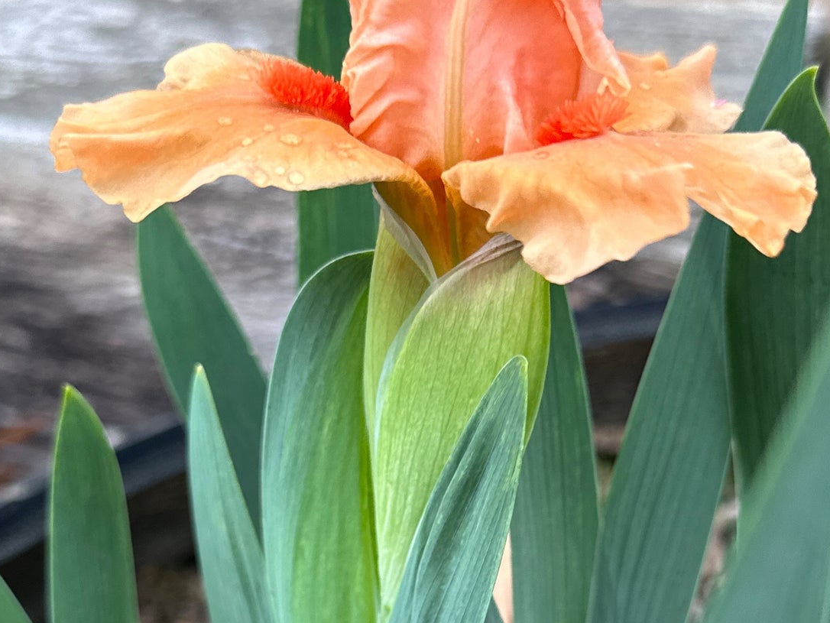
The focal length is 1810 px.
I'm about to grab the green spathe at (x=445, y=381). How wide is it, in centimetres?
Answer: 2.2
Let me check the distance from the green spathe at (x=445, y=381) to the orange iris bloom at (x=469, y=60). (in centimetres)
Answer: 3.9
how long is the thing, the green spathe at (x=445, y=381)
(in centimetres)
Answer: 4.8
